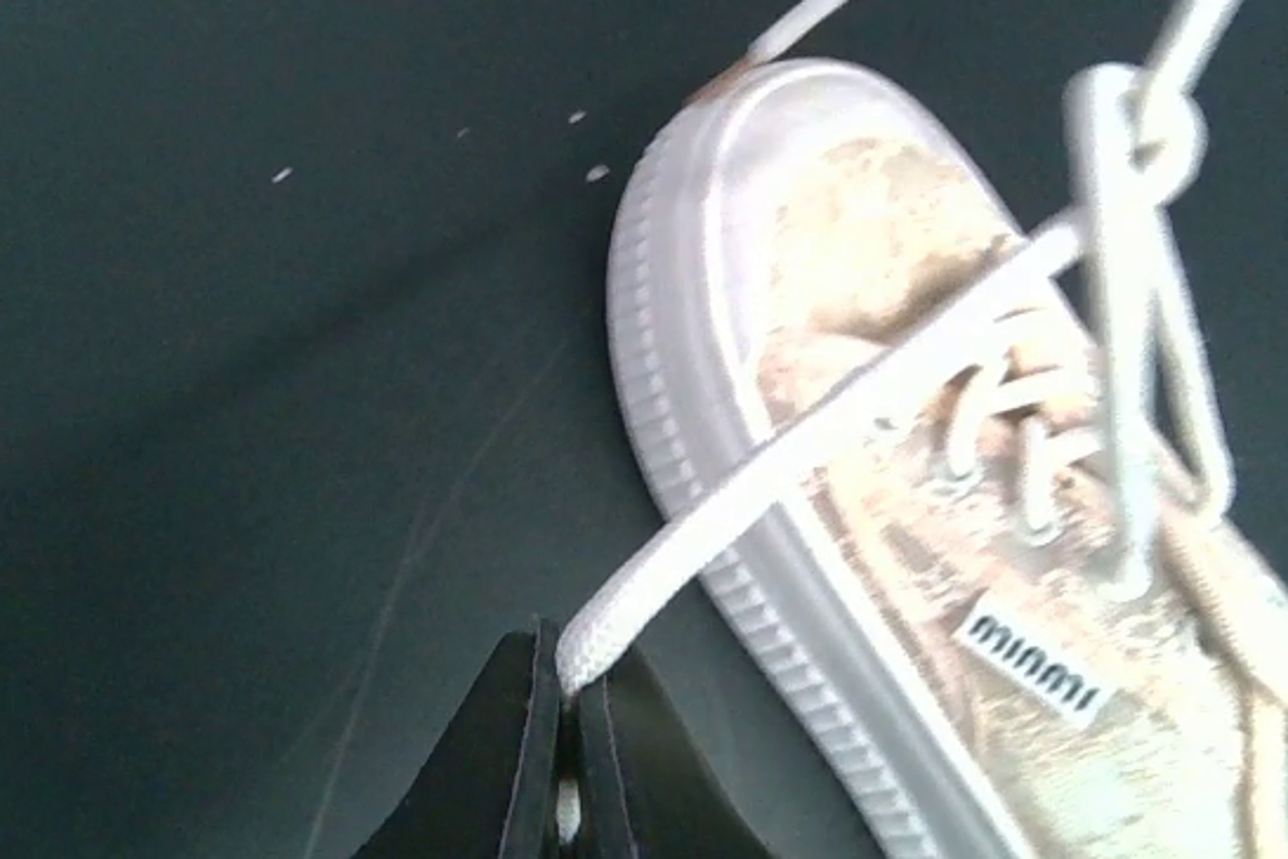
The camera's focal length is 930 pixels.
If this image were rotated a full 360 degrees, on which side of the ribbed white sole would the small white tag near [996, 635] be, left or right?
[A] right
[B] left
A
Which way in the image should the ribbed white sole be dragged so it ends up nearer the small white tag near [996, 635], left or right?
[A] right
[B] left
A
